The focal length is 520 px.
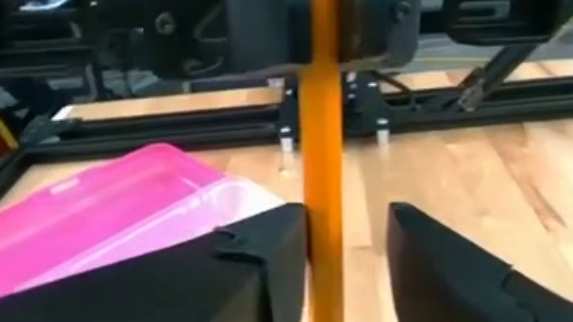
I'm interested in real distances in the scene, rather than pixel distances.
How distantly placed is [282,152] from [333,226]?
47.5cm

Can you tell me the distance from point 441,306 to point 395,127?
514 mm

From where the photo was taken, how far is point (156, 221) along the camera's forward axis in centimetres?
42.6

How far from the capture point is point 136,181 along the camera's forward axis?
1.729ft

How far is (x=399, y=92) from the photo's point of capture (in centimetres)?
62.3

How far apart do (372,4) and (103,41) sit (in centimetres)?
9.5

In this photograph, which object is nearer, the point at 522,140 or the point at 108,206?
the point at 108,206

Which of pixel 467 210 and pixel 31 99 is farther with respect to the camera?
pixel 31 99

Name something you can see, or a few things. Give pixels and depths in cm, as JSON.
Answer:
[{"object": "thin orange pencil", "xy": [316, 166], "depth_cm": 10.2}]

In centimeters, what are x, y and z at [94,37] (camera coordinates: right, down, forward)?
(-5.7, -3.7, 15.5)

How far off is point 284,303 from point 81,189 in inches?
19.22

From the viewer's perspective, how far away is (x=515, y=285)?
0.228 feet

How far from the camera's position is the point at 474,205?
455mm

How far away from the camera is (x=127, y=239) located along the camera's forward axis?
41.1cm

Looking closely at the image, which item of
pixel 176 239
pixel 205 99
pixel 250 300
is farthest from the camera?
pixel 205 99

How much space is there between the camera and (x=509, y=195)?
18.12 inches

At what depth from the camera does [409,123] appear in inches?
22.64

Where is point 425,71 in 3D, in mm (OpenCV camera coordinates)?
(189, -122, 698)
